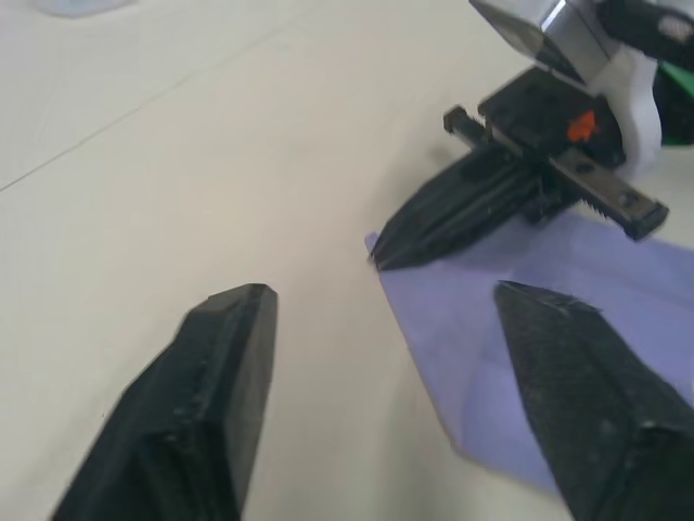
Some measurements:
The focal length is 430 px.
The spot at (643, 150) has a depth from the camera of 0.166 metres.
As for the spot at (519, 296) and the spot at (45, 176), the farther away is the spot at (45, 176).
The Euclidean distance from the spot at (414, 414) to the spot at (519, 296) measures 0.074 metres.
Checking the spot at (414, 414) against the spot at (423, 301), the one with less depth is the spot at (414, 414).
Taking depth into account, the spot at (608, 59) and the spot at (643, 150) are 0.048 metres apart.
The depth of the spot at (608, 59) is 0.137 metres.
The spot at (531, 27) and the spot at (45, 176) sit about 0.224 metres from each other.
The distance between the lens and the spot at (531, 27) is 0.119 metres.
